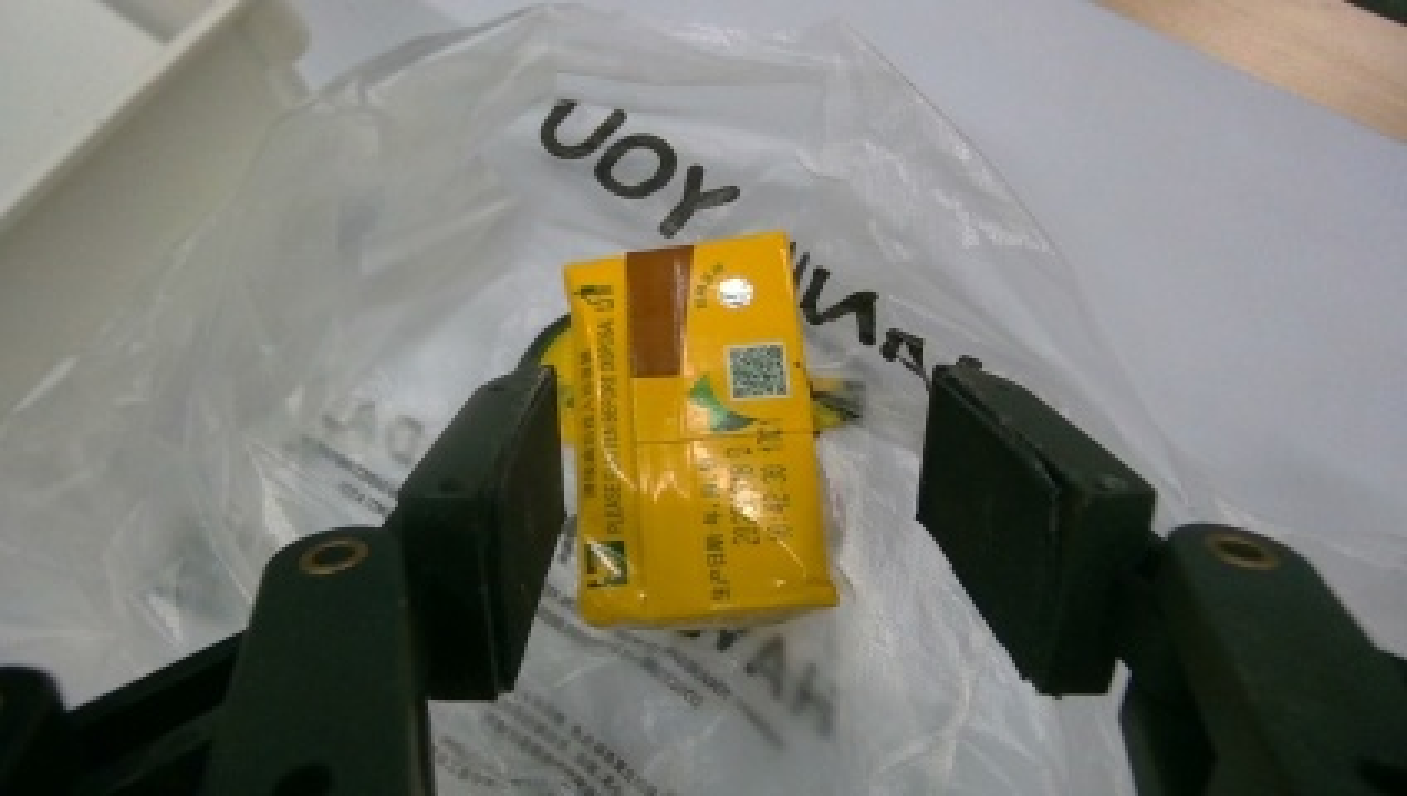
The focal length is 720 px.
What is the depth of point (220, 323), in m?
0.21
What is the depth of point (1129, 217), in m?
0.23
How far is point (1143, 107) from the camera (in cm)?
24.4
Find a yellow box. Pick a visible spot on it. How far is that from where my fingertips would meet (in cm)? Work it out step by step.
Where the fingertips would meet: at (758, 452), depth: about 11.2 cm
Yellow box: at (701, 529), depth: about 11.1 cm
Forward = object depth - fingertip depth = 11.1 - 11.2 = -0.1 cm
Right of the fingertips: about -0.9 cm
Down from the fingertips: about 1.2 cm
Total distance = sqrt(forward^2 + right^2 + down^2) = sqrt((-0.1)^2 + (-0.9)^2 + 1.2^2) = 1.5 cm
